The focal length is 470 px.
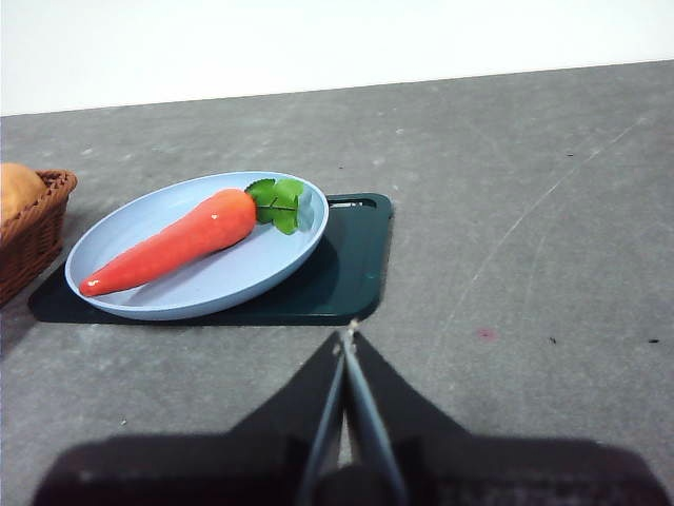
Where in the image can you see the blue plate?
(126,299)

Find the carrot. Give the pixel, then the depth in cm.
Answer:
(173, 244), 33.7 cm

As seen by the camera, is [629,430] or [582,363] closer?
[629,430]

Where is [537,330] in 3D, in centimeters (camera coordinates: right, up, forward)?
(11.3, -4.7, 28.1)

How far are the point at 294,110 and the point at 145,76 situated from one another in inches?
10.79

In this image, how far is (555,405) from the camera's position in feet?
0.787

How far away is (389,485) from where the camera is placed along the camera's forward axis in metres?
0.077

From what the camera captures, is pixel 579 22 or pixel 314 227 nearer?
pixel 314 227

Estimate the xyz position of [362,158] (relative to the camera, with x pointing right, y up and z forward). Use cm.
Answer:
(1.9, 10.1, 51.6)

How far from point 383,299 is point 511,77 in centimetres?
50.2

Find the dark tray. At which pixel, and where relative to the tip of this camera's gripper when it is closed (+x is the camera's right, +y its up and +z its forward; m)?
(354, 264), offset (0.006, 0.020, 0.228)

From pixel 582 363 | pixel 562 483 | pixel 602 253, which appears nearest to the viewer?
pixel 562 483

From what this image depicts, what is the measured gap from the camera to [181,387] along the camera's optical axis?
283 mm

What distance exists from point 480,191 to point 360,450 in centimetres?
35.7

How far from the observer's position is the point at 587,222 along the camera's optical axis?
0.363 metres

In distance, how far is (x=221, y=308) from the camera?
31.2cm

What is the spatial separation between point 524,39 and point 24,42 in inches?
30.49

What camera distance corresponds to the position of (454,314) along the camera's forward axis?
0.302 m

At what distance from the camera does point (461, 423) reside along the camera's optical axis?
0.782 ft

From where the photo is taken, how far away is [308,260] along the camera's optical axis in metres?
0.364
